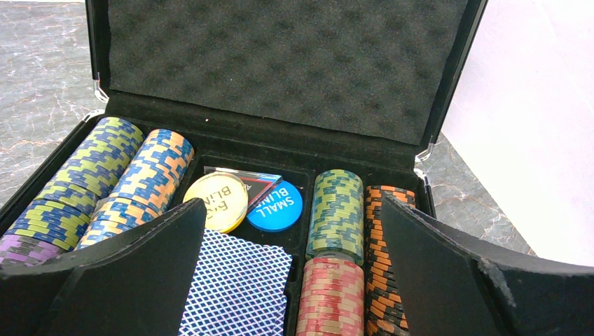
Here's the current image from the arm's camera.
Next, the distance between the surface at (536, 96) and the surface at (68, 241). In millimetres, please. Answer in a sentence. That's roughly 402mm.
What's the camera depth reading for the surface at (536, 96)? In millimetres, please. Answer in a sentence. The depth is 287mm.
Is the surface at (68, 241) farther from the camera than the surface at (188, 160), or is it the other way around? Answer in a sentence. The surface at (188, 160) is further away.
Please report the distance between the lens and the surface at (78, 172). In millimetres, please. Tell me briefly. Around 205mm.
